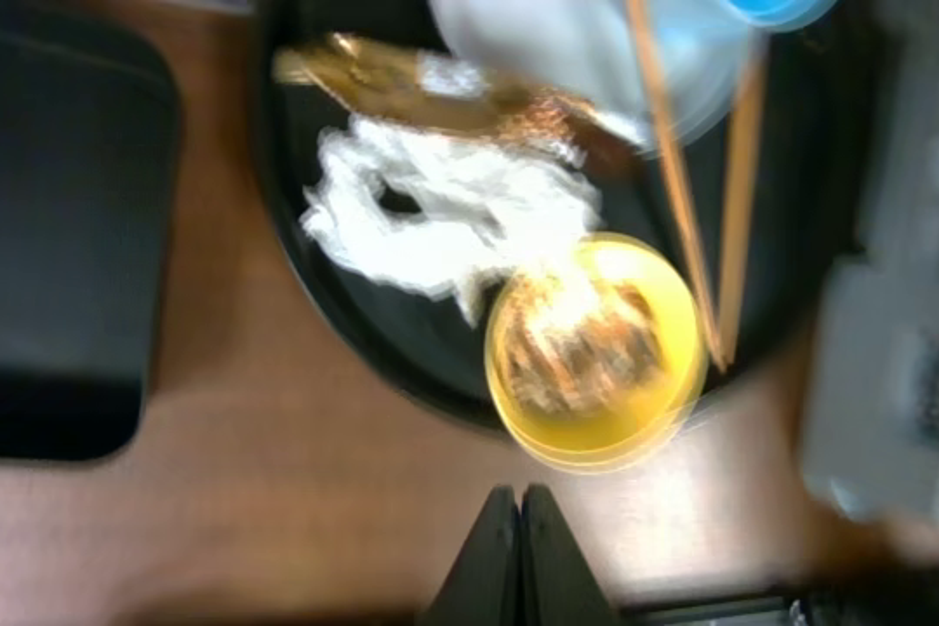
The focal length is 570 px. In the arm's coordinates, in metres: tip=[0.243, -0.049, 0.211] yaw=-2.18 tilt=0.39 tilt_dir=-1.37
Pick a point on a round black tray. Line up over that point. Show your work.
Round black tray: at (407, 331)
Where the gripper would land: (413, 307)
Error right in the image ≈ -0.004 m
Error up in the image ≈ -0.014 m
Image right, in the arm's axes = (cos(yaw), sin(yaw)) = (cos(-2.18), sin(-2.18)) = (-0.572, -0.820)
Image up, in the arm's axes = (-sin(yaw), cos(yaw)) = (0.820, -0.572)
Move = error right × image right + error up × image up = -0.004 × (-0.572, -0.820) + (-0.014) × (0.820, -0.572) = (-0.009, 0.011) m
New position = tip + move = (0.243, -0.049) + (-0.009, 0.011) = (0.234, -0.038) m
Distance to move = √((-0.009)² + 0.011²) = 0.014 m
Lined up before the move (within 0.02 m)? 0.014 < 0.02, so yes
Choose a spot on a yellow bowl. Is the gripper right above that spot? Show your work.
Yellow bowl: at (600, 437)
Where the gripper would land: (413, 307)
Error right in the image ≈ 0.101 m
Error up in the image ≈ -0.075 m
Image right, in the arm's axes = (cos(yaw), sin(yaw)) = (cos(-2.18), sin(-2.18)) = (-0.572, -0.820)
Image up, in the arm's axes = (-sin(yaw), cos(yaw)) = (0.820, -0.572)
Move = error right × image right + error up × image up = 0.101 × (-0.572, -0.820) + (-0.075) × (0.820, -0.572) = (-0.119, -0.040) m
New position = tip + move = (0.243, -0.049) + (-0.119, -0.040) = (0.124, -0.089) m
Distance to move = √((-0.119)² + (-0.040)²) = 0.126 m
Lined up (within 0.02 m)? 0.126 ≥ 0.02, so no
